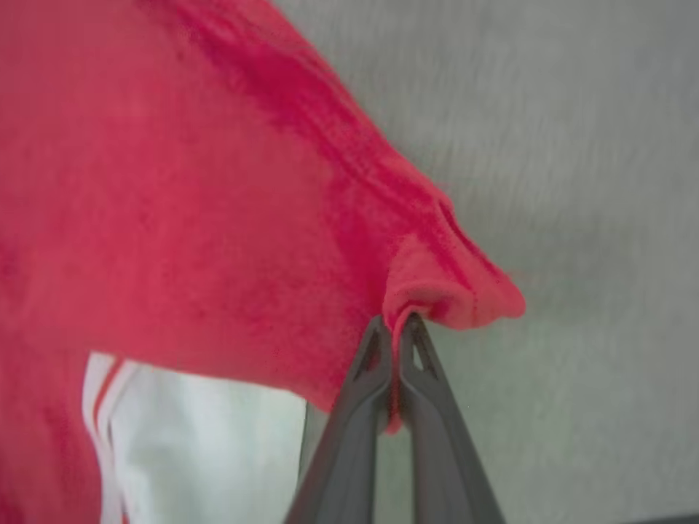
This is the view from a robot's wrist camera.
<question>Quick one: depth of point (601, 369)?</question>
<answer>0.167 meters</answer>
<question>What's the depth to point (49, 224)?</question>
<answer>0.154 meters</answer>
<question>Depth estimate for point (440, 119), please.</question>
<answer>0.155 meters</answer>
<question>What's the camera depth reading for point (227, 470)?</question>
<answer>0.164 meters</answer>
